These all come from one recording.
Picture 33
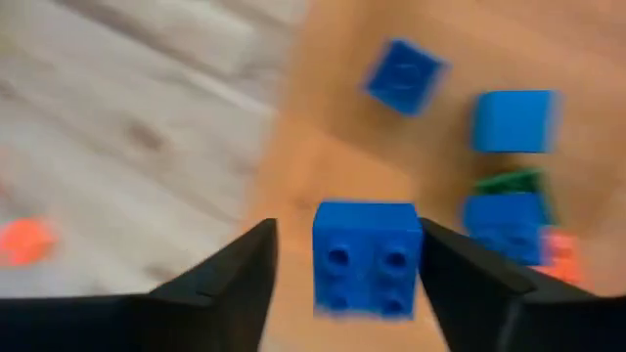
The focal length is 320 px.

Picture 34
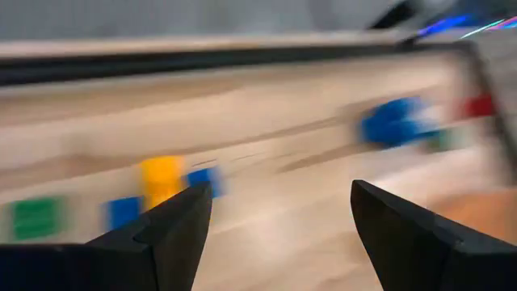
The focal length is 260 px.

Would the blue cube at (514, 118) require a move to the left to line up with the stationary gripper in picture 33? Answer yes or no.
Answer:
yes
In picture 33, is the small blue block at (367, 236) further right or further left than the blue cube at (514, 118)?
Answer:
left
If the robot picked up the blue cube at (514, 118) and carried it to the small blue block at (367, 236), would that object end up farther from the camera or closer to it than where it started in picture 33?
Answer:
closer
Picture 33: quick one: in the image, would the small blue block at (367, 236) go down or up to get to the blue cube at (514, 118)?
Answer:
up
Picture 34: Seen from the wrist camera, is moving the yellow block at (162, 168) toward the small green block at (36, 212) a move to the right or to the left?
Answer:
left
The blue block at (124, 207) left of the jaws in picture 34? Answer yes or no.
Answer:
yes
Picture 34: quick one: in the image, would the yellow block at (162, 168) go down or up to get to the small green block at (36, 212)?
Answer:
down
